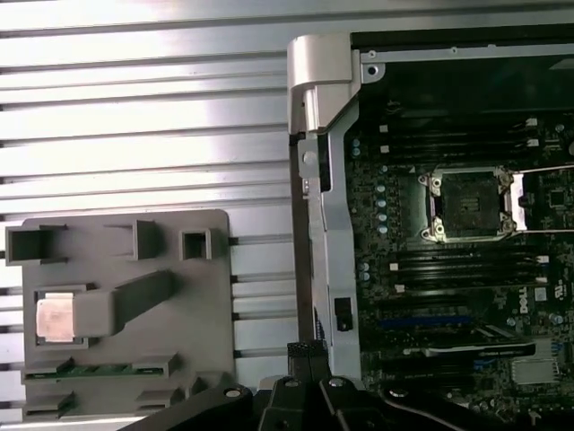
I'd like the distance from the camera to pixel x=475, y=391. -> 35.5 centimetres
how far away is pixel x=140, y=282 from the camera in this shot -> 29.9 centimetres
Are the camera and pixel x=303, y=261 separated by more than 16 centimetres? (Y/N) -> Y
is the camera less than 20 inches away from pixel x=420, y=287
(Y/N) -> Y
